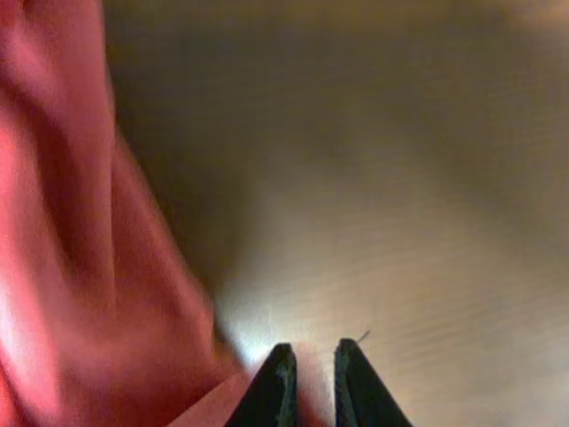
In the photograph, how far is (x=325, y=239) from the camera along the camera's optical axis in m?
0.17

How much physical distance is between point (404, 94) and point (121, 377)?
5.96 inches

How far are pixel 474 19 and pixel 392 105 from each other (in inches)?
2.15

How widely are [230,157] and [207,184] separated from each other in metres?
0.01

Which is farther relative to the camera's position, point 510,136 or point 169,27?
point 510,136

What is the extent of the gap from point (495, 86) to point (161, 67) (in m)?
0.14

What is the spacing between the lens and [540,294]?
0.633ft

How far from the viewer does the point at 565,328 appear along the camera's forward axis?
7.75 inches

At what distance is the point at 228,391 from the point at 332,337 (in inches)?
1.73

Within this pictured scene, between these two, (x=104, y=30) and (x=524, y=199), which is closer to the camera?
(x=104, y=30)

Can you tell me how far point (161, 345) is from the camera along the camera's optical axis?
157 mm

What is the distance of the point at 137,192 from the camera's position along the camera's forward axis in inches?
6.03

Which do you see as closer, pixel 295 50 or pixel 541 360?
pixel 295 50

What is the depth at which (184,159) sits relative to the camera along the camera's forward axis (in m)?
0.16

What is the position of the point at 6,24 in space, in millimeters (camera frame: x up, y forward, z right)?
(59, 141, -87)

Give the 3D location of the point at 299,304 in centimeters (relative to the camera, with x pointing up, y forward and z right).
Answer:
(-3.5, 16.8, 0.6)

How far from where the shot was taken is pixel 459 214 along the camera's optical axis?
0.18 m

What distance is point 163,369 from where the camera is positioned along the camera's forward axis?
0.16m

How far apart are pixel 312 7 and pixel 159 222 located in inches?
3.88

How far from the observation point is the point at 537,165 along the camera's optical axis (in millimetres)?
190

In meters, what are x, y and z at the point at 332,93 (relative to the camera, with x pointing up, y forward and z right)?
(0.047, 0.168, 0.019)
